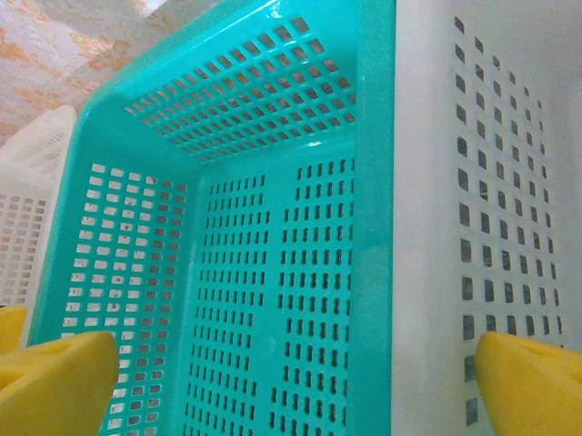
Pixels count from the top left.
Prompt: Of the two upright gridlines in a rule-of-thirds overlay, which one, right or left, is closer to the white basket at x=33, y=154?
Response: left

Prompt: Which way should the camera pan to bring the white basket at x=33, y=154 to the centre of the view, right or left?
Response: left

